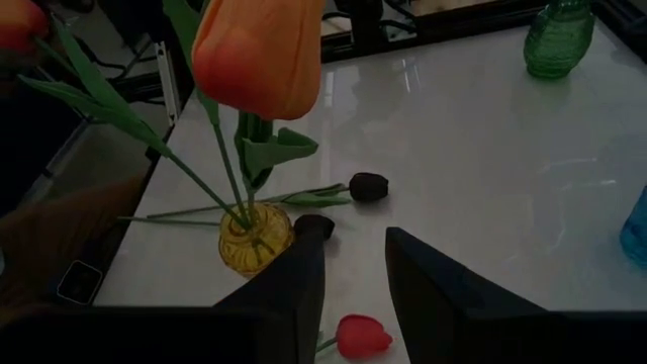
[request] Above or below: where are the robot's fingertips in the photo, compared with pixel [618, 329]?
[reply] above
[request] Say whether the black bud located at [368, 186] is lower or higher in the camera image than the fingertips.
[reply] higher
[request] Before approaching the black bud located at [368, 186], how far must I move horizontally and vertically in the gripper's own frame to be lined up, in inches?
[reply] 1.5 in to the right; 3.2 in down
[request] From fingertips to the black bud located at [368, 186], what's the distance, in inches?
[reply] 10.7 in
